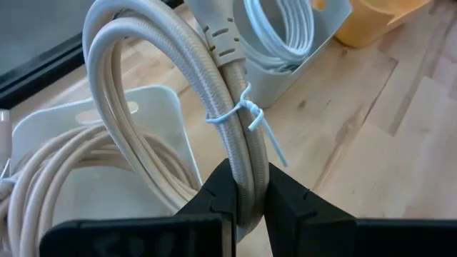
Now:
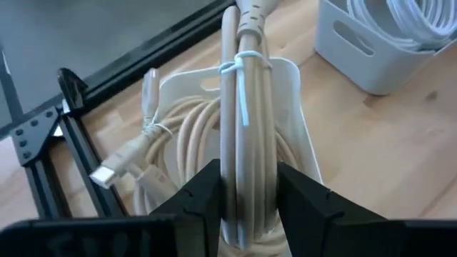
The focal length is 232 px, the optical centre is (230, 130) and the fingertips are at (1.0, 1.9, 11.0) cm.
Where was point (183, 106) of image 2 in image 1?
[40, 153]
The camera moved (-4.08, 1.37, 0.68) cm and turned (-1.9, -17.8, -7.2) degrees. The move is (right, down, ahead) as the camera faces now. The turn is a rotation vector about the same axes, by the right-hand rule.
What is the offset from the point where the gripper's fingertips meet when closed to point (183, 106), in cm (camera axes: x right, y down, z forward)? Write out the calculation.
In image 1: (40, 153)
Lens distortion: small
Without the rotation = (40, 153) rotated by (1.9, 17.8, 7.2) degrees = (138, 126)
Disparity in x = 138 − 183 = -45 px
Pixels from centre = 138 − 230 = -92 px
Depth = (focal length × move right − pixels from centre × move ahead) ÷ disparity = (232 × (-4.08) − (-92) × 0.68) ÷ (-45) = (-946.56 − (-62.56)) ÷ (-45) = -884 ÷ (-45) = 19.6 cm
Right of the camera = (x − centre x) × depth ÷ focal length = (183 − 230) × 19.6 ÷ 232 = -4.0 cm
Down from the camera = (y − centre y) × depth ÷ focal length = (106 − 130) × 19.6 ÷ 232 = -2.0 cm
From the fingertips = (right, down, depth) − fingertips = (-4.0, -2.0, 19.6) − (1.0, 1.9, 11.0) = (-5.0, -3.9, 8.6) cm
Would the fingertips close on that exact spot? no
